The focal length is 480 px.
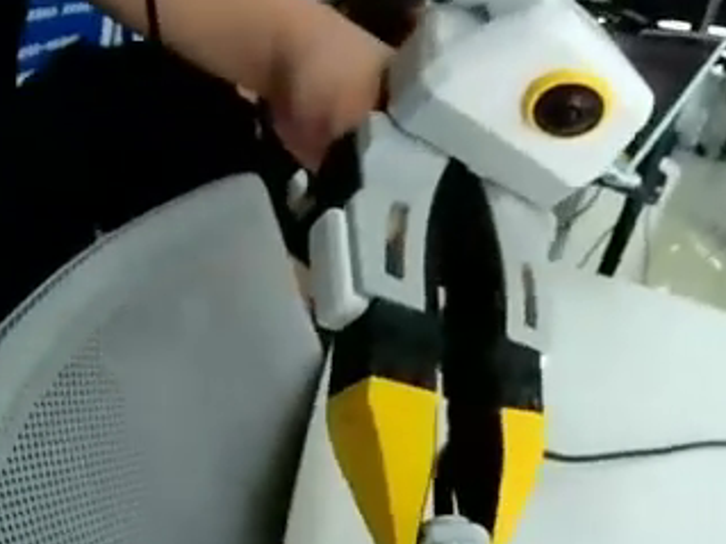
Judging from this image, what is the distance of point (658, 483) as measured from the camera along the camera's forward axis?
12.33 inches

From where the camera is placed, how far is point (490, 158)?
0.495ft

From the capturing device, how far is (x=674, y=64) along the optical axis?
521 mm

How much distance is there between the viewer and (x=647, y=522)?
11.01 inches

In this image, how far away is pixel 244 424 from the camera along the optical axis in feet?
1.006

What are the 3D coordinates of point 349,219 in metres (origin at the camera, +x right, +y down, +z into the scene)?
(-0.004, -0.015, 0.138)

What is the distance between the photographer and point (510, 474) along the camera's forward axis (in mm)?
129

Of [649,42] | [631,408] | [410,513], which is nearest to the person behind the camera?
[410,513]

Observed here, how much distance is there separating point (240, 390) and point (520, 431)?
22.2 cm

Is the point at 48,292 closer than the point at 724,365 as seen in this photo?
Yes

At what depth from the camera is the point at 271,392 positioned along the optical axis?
34.3 cm

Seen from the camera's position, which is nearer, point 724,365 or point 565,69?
point 565,69

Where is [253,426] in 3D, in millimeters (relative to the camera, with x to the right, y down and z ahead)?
(-77, 103, 314)

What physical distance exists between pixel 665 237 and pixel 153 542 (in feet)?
12.400

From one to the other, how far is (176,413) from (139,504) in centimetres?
5.9

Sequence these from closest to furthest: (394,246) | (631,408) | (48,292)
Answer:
(394,246) → (48,292) → (631,408)

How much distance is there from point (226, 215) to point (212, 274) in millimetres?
42

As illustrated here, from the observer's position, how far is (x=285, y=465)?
32.6cm

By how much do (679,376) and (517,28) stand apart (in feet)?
1.606

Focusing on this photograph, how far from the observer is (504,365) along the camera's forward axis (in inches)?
5.65

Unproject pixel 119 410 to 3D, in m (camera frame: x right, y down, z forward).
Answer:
(-0.128, 0.065, 0.218)

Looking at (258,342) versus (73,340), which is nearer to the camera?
(73,340)

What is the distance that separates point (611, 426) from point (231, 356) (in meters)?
0.323
